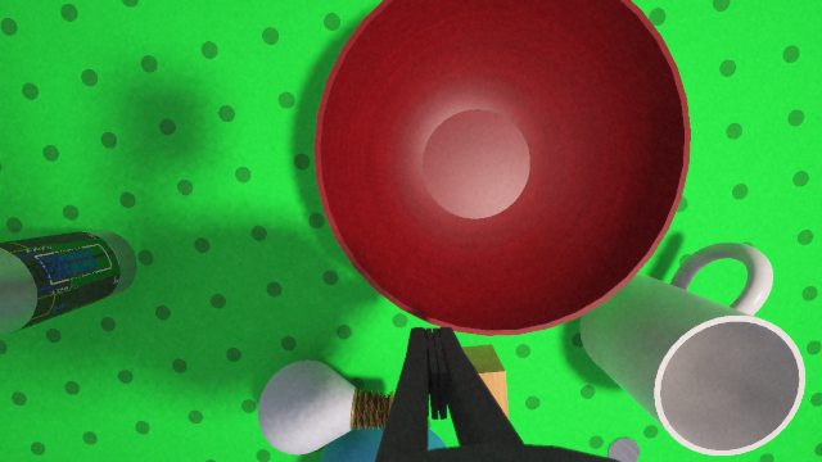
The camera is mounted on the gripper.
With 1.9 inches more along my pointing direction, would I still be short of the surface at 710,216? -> yes
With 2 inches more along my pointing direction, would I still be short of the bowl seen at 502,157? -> yes
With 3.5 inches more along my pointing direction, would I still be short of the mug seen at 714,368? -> no
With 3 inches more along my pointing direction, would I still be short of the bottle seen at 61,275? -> no
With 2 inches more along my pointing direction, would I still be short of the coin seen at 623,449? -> yes
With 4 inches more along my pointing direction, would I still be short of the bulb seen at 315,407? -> no
